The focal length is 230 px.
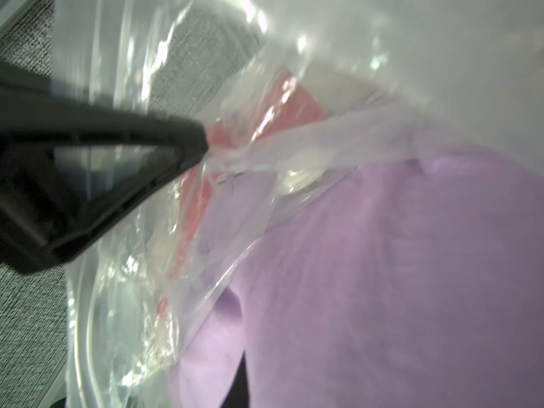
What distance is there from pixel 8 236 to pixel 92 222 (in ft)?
0.072

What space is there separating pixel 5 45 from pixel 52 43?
6.3 centimetres

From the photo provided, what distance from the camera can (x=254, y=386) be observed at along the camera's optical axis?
0.063 m

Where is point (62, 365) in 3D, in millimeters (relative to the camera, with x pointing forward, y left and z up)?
(554, 494, -354)

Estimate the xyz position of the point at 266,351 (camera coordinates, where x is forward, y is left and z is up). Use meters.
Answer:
(0.074, 0.002, -0.044)

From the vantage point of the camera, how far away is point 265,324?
0.111 meters

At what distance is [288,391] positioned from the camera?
0.121 m

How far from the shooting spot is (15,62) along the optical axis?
393mm

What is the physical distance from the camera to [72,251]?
9.3 centimetres

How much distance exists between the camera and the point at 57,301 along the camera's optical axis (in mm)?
521

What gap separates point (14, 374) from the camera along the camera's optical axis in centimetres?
49.7

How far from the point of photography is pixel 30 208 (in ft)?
0.243

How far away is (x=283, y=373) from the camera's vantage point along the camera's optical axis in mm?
130

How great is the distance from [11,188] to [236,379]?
0.087 metres

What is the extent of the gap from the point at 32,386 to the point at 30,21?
69.3 cm

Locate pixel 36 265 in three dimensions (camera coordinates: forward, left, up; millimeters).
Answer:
(83, 84, -20)
